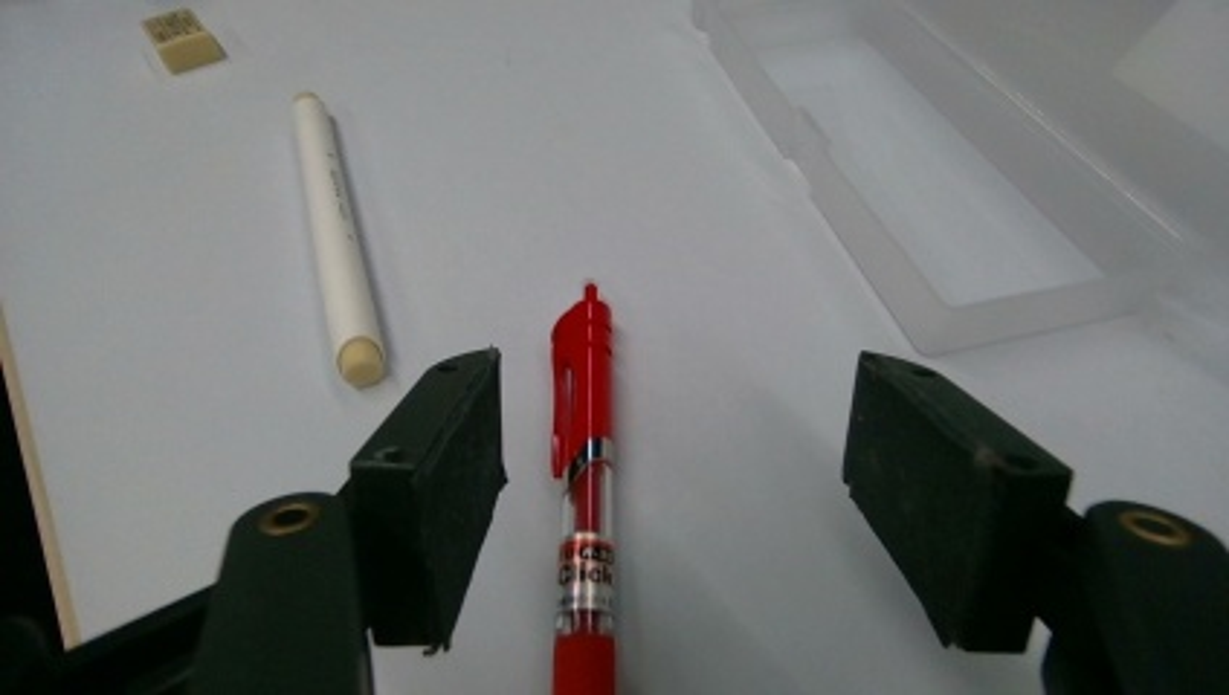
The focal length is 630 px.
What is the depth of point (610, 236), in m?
0.20
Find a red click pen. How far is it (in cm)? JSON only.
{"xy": [584, 479], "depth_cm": 14.2}
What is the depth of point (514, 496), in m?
0.15
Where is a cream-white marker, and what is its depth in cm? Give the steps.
Pixel: (334, 241)
Edges: (313, 244), (358, 235)
Apparent size = sqrt((358 - 313)^2 + (244 - 235)^2) = 46 px
Real size: about 1.4 cm
Distance = focal length * real size / apparent size = 630 * 1.4 / 46 = 19.2 cm
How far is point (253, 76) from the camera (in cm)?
27.7
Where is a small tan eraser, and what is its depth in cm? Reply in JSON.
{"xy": [184, 39], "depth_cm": 27.7}
